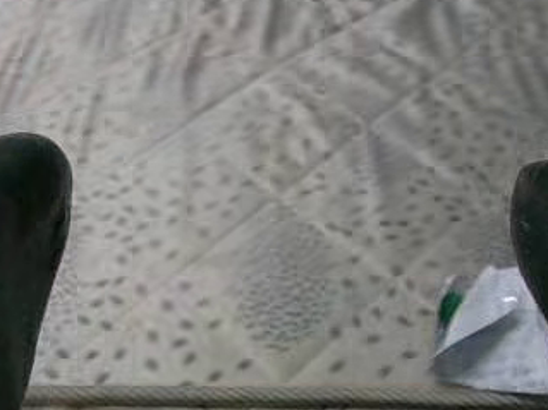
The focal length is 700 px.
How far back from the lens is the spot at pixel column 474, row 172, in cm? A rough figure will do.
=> Around 51 centimeters.
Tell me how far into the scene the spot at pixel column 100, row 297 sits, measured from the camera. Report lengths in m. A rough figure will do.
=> The depth is 0.44 meters.
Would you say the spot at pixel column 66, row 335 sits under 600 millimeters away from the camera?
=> yes
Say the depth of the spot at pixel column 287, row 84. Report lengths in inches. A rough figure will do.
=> That's 22 inches.
